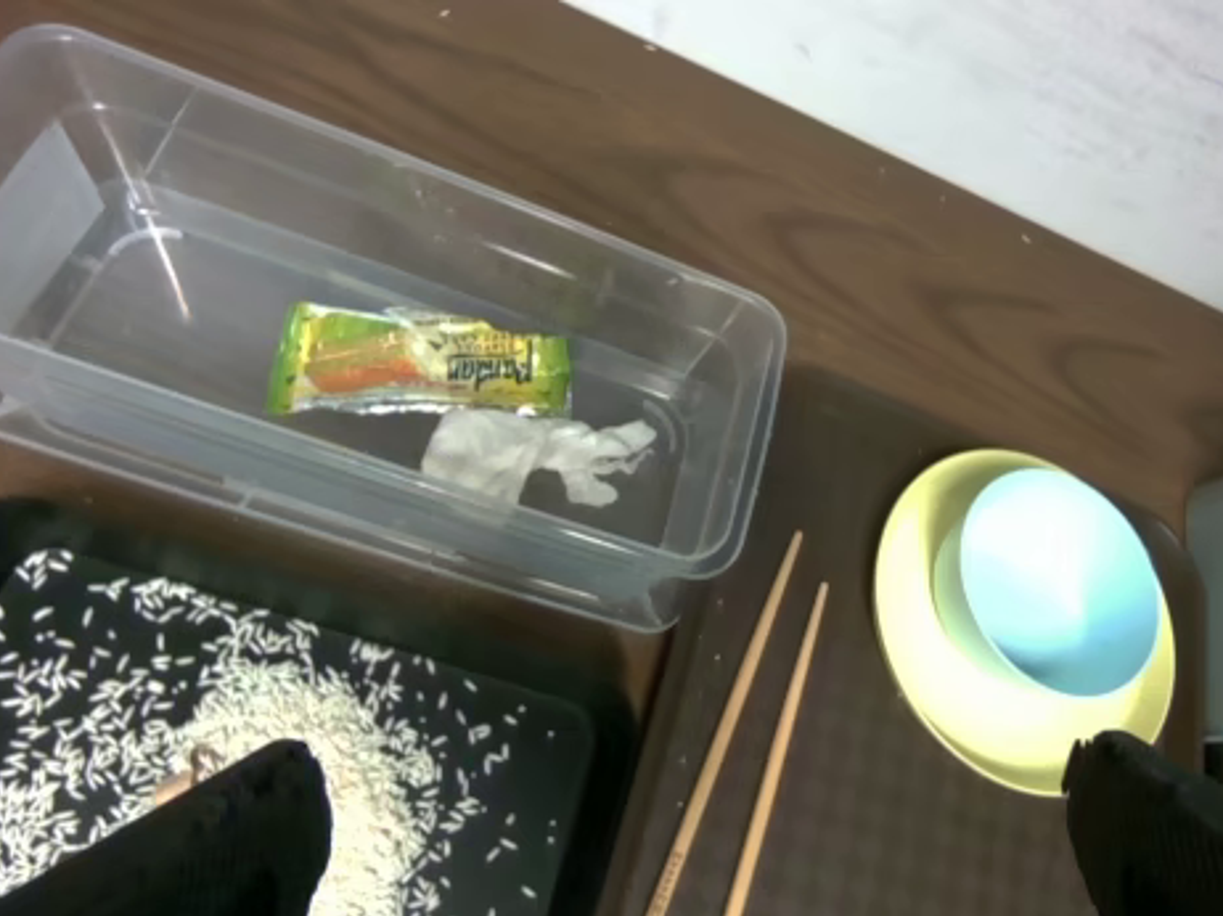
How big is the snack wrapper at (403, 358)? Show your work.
Real size: about 13.3 cm
Edge pixels: (279, 357), (570, 360)
Size in pixels = sqrt((570 - 279)^2 + (360 - 357)^2) = 291 px
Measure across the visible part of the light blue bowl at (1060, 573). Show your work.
Real size: about 11.8 cm
Edge pixels: (976, 498), (1144, 666)
Size in pixels = sqrt((1144 - 976)^2 + (666 - 498)^2) = 238 px
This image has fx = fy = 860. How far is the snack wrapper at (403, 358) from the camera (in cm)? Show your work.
Distance from the camera = focal length * real size / size in pixels = 860 * 13.3 / 291 = 39.3 cm
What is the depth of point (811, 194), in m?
0.549
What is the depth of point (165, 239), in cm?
40.9
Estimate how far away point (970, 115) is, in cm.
54.3
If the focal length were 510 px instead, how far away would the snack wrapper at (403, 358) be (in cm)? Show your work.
Distance from the camera = focal length * real size / size in pixels = 510 * 13.3 / 291 = 23.3 cm
